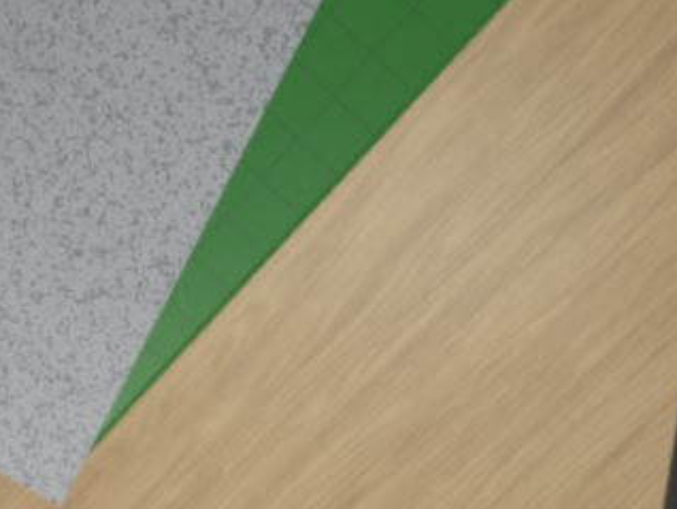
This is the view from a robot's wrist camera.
<question>Estimate the camera's range to pixel 667,73. Report lengths in m.</question>
<answer>Roughly 1.172 metres</answer>
<question>1.7 metres — is pixel 592,250 closer than that to the camera? Return a boolean.</question>
<answer>True</answer>
<question>Does pixel 92,105 sit beyond the 0.74 metres mark from the camera? Return a boolean.</question>
<answer>False</answer>
<question>Estimate depth: pixel 273,335. Report lengths in m.</question>
<answer>Roughly 1.344 metres</answer>
<question>Is distance camera to pixel 441,209 smaller than 2 metres? Return a boolean.</question>
<answer>True</answer>
<question>Now find how far pixel 90,401 is from pixel 30,81. Report lengths in m.</question>
<answer>Roughly 0.109 metres</answer>
